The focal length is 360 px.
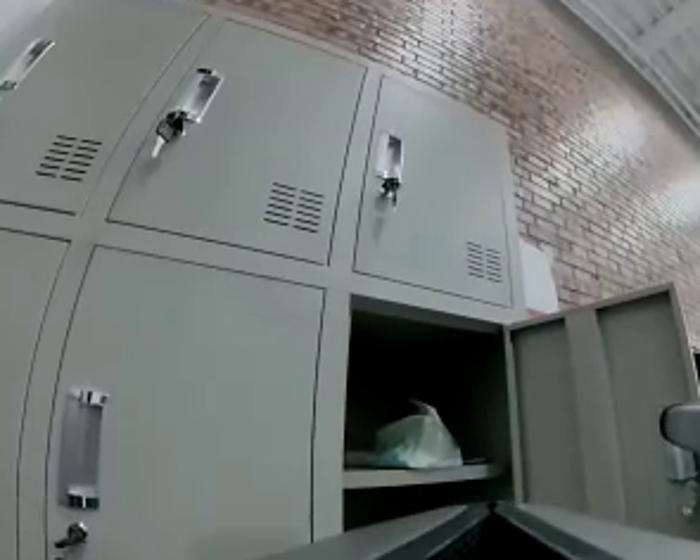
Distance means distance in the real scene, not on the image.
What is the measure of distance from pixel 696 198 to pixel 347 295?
3.85m

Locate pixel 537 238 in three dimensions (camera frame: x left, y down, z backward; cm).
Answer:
(-68.8, -17.8, -122.9)

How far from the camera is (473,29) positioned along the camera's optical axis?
172.9 cm

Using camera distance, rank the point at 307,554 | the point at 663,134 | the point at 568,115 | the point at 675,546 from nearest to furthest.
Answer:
the point at 675,546 → the point at 307,554 → the point at 568,115 → the point at 663,134

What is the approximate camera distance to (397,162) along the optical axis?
0.56 metres

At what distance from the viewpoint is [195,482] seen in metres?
0.32

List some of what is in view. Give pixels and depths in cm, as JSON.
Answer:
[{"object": "crumpled pale plastic bag", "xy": [418, 435], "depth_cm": 44.9}]

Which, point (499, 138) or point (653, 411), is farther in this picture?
point (499, 138)

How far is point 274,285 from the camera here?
423 millimetres

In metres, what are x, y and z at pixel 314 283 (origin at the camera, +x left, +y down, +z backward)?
(0.042, 0.004, -0.439)

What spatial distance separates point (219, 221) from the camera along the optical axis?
435 mm

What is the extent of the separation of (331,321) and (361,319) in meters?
0.07

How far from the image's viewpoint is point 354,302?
458 mm

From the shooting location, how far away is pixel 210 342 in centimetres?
37.7

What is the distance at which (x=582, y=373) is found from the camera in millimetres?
377

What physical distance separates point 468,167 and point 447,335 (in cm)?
31.3

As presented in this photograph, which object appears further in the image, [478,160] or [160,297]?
[478,160]

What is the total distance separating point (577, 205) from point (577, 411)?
1.42 metres
